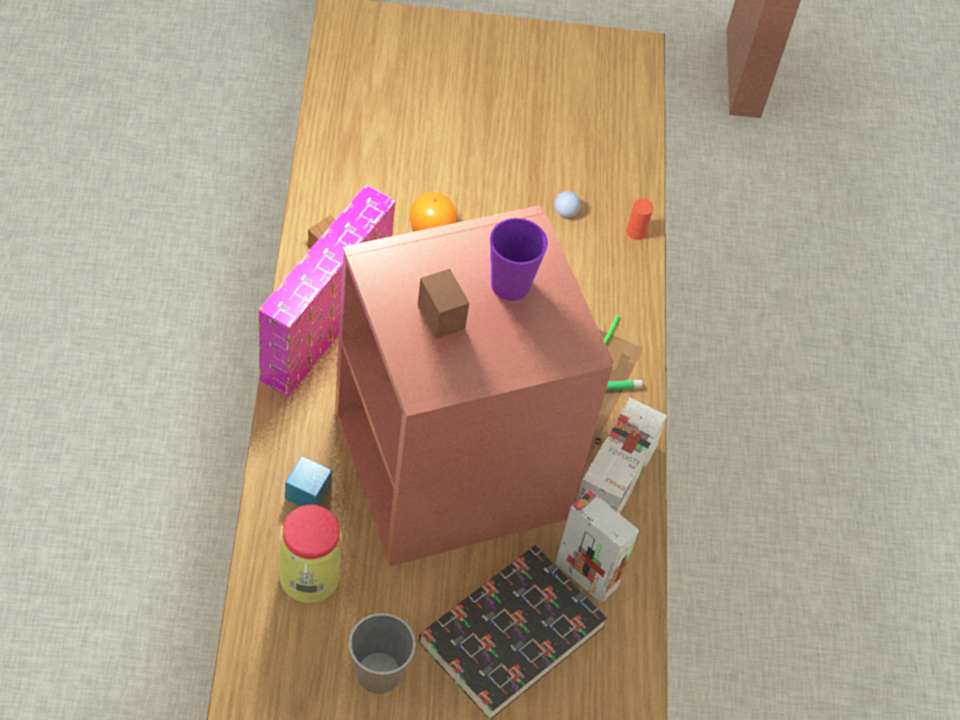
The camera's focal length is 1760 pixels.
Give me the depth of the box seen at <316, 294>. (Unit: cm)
approximately 254 centimetres
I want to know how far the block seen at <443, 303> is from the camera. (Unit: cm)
approximately 221 centimetres
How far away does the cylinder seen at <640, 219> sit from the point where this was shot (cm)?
approximately 284 centimetres
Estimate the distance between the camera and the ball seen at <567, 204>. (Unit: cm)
approximately 287 centimetres
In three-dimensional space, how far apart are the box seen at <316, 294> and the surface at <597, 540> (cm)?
approximately 54 centimetres
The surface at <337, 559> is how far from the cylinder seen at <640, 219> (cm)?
approximately 81 centimetres
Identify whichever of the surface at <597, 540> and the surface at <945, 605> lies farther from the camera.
the surface at <945, 605>
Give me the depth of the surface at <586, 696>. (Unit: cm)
approximately 243 centimetres
